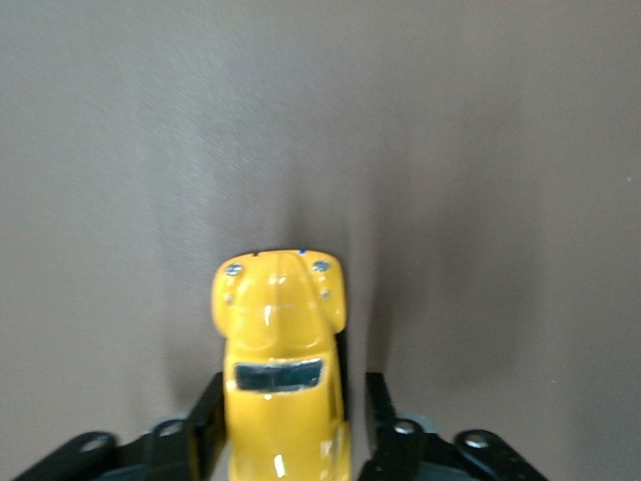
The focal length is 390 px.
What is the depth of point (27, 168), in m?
0.146
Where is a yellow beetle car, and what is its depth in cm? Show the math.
Pixel: (276, 300)
Edge pixels: (223, 368), (338, 364)
Size in the image = sqrt((338 - 223)**2 + (368 - 364)**2) = 115 px
Physical size ~ 3.8 cm
Distance = focal length * physical size / size in the image = 390 * 3.8 / 115 = 12.9 cm
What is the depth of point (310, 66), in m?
0.146
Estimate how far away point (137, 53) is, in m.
0.143
